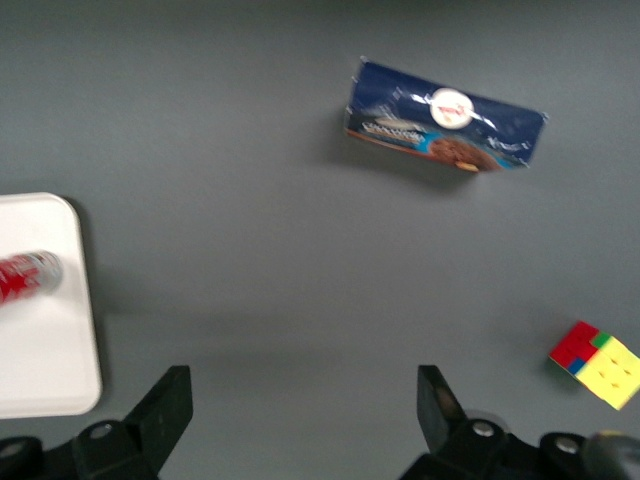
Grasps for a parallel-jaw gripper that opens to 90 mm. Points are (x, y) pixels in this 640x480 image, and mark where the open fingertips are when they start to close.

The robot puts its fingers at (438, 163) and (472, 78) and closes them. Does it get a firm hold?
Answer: Yes

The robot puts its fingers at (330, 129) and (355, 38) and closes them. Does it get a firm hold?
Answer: No

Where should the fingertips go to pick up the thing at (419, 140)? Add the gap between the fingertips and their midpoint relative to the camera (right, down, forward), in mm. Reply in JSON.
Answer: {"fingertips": [[435, 166], [468, 72]], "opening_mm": 82, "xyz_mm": [108, -103, 327]}

